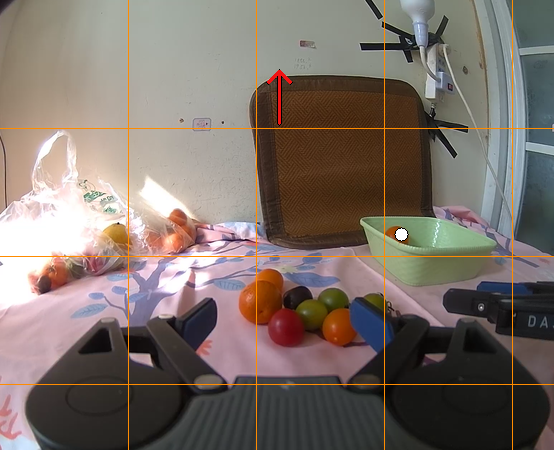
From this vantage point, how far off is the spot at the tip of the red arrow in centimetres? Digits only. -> 45.2
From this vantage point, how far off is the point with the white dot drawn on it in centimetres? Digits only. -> 38.8
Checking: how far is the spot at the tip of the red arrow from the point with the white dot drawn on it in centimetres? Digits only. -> 36.9
